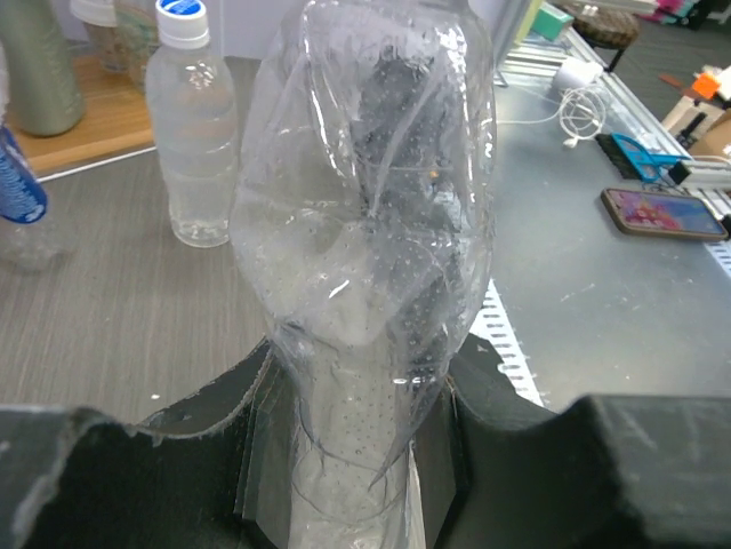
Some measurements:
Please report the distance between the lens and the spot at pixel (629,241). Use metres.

0.558 m, roughly.

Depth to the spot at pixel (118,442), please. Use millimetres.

I'd say 40 mm.

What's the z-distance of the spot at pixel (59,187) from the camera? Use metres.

Close to 0.434 m.

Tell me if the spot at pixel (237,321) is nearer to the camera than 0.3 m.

no

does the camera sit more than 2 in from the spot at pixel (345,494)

yes

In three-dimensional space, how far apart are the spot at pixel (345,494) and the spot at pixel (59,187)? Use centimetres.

About 46.2 cm, straight-line.

